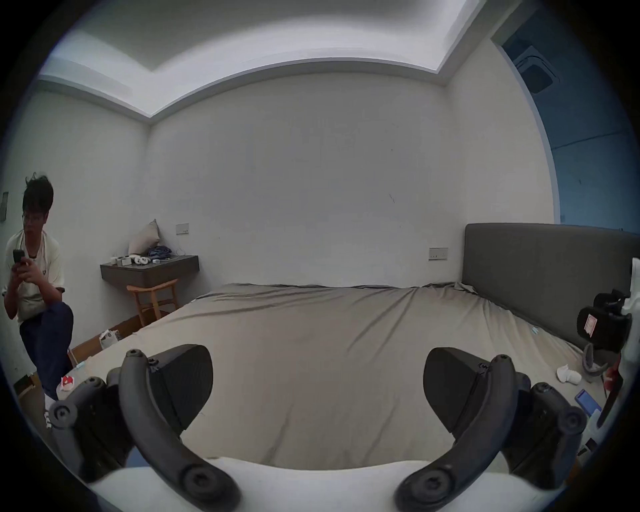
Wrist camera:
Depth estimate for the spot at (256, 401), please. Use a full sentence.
The picture puts the spot at (256, 401) at a depth of 38 cm.
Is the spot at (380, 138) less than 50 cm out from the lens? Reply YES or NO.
NO
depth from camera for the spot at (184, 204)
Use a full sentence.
From the lens, the spot at (184, 204) is about 141 cm away.
